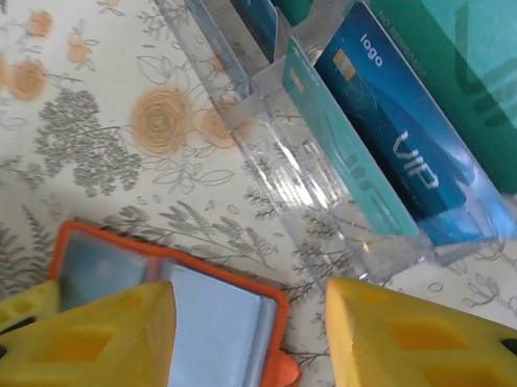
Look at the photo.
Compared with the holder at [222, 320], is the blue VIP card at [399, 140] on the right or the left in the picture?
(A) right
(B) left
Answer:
A
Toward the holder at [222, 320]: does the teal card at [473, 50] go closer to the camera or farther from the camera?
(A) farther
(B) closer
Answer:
A
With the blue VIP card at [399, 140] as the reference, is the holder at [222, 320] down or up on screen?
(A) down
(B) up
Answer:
A
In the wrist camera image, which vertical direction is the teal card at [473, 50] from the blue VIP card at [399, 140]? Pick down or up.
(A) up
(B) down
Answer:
A
